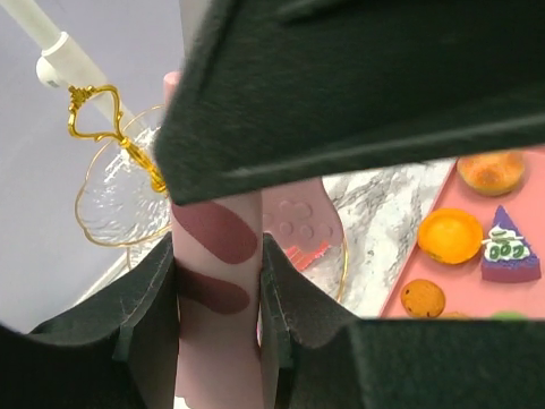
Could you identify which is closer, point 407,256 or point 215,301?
point 215,301

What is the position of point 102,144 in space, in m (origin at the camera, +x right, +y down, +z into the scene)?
(-0.235, -0.083, 0.595)

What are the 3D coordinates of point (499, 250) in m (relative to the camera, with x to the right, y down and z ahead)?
(0.213, 0.043, 0.434)

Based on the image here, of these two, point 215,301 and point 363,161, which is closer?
point 363,161

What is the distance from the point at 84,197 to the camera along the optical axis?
398 mm

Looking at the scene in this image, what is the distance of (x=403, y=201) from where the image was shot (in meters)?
0.549

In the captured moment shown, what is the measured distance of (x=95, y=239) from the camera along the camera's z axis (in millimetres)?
357

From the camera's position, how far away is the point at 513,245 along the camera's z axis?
0.433 metres

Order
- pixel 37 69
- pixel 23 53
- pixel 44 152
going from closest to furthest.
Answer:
1. pixel 37 69
2. pixel 23 53
3. pixel 44 152

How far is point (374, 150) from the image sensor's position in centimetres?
6.1

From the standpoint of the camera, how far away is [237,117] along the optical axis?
0.222ft

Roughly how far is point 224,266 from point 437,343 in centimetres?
8.6

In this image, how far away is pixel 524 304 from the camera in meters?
0.436

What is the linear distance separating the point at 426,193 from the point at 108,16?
445mm

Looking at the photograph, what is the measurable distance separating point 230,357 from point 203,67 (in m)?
0.094

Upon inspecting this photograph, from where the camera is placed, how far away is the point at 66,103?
0.540m

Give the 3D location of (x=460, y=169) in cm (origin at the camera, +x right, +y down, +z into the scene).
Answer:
(20.9, -4.0, 50.8)

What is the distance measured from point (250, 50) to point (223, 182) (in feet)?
0.069

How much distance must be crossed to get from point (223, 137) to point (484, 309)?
447 millimetres

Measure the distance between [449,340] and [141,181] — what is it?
1.278 feet

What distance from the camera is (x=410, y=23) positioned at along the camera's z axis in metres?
0.056

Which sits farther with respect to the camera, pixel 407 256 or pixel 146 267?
pixel 407 256

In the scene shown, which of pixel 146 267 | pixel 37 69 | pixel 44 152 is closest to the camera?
pixel 146 267
